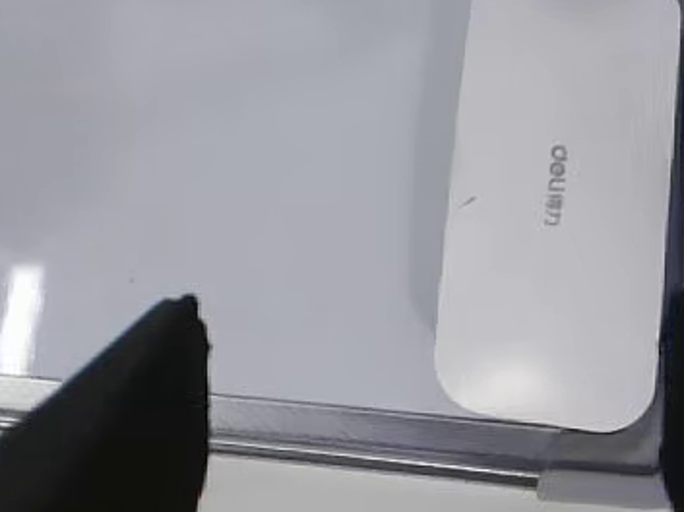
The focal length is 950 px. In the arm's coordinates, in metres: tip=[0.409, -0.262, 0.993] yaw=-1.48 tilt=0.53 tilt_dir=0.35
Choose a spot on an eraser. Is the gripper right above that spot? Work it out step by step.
Eraser: pixel (560, 220)
Where the gripper would land: (499, 289)
Error right in the picture ≈ 0.018 m
Error up in the picture ≈ 0.019 m
Picture right, in the arm's axes = (cos(yaw), sin(yaw)) = (cos(-1.48), sin(-1.48)) = (0.091, -0.996)
Picture up, in the arm's axes = (-sin(yaw), cos(yaw)) = (0.996, 0.091)
Move = error right × picture right + error up × picture up = 0.018 × (0.091, -0.996) + 0.019 × (0.996, 0.091) = (0.021, -0.016) m
New position = tip + move = (0.409, -0.262) + (0.021, -0.016) = (0.430, -0.278) m
Length of the move = √(0.021² + (-0.016)²) = 0.026 m
Lined up (within 0.02 m)? 0.026 ≥ 0.02, so no
